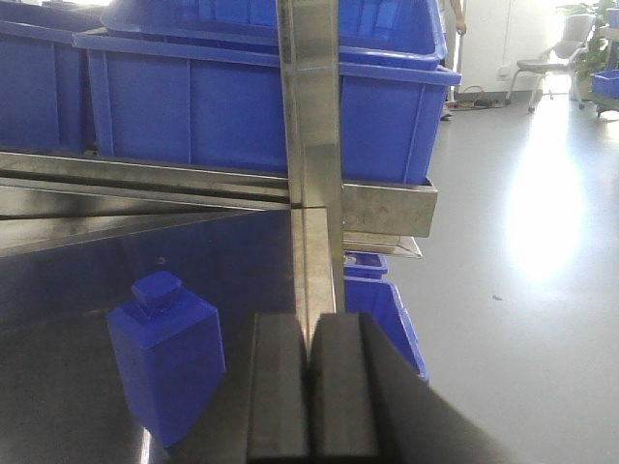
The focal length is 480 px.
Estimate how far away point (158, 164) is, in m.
0.622
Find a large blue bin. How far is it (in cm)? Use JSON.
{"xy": [45, 111], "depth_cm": 64.5}
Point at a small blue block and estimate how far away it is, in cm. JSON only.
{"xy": [164, 333], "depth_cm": 25.9}
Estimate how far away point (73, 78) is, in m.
0.640
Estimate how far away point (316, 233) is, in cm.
54.9
